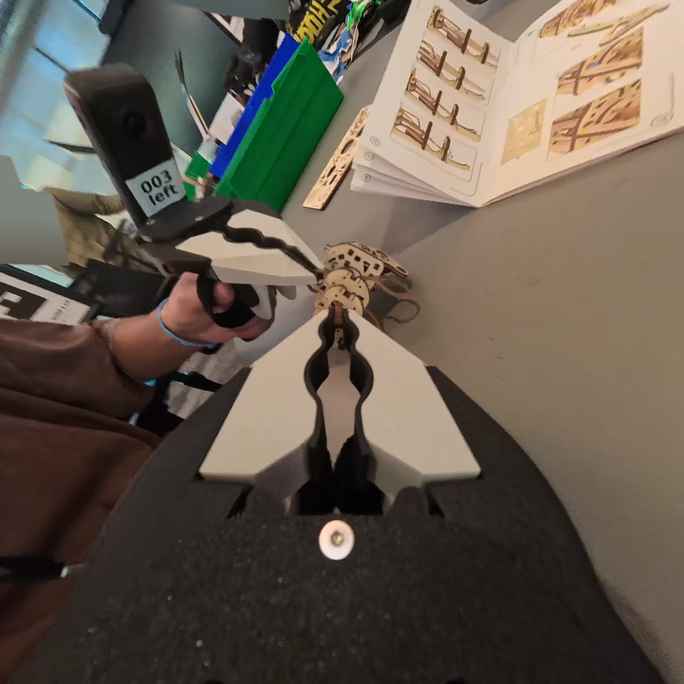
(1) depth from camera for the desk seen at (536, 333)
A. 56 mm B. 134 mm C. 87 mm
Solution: B.
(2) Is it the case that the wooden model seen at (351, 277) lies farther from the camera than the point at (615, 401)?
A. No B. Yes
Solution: B.
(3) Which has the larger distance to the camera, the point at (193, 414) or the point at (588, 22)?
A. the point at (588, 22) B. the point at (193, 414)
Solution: A.
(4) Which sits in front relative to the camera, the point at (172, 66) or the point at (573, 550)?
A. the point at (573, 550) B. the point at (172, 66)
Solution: A.
